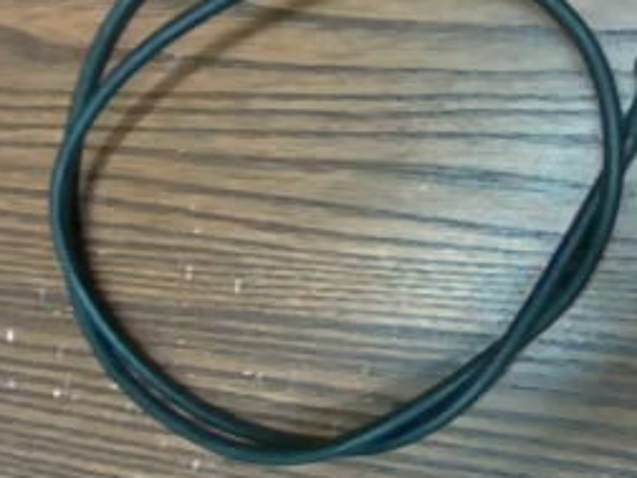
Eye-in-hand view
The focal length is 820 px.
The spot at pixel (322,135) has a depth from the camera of 7.3 inches.
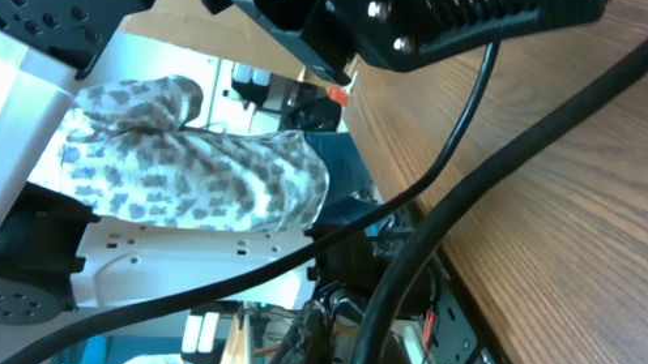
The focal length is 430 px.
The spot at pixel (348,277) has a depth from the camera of 15.4 inches.
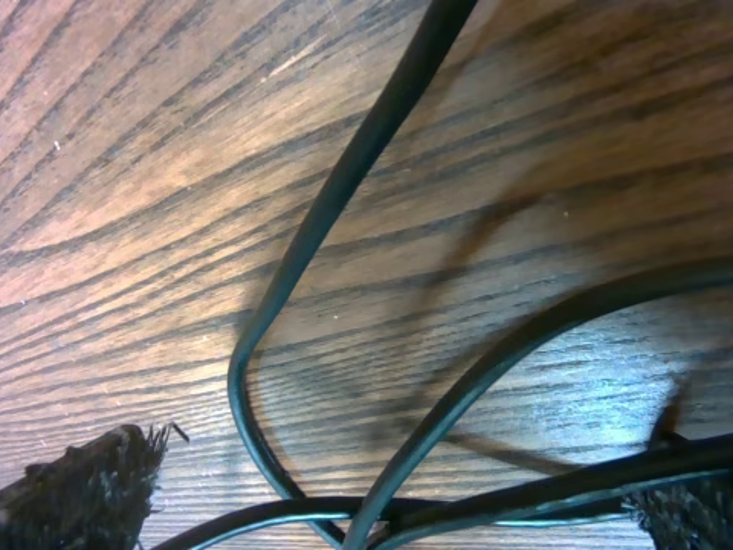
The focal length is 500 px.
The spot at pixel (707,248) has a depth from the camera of 2.8 inches.
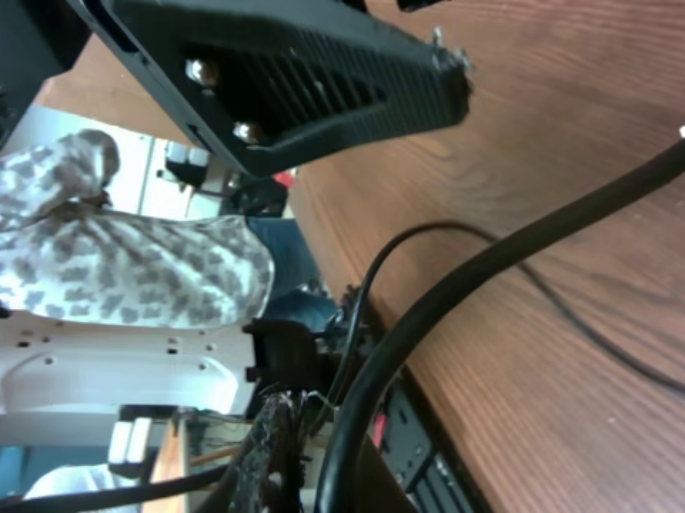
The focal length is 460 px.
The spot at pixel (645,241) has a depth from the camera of 11.3 inches.
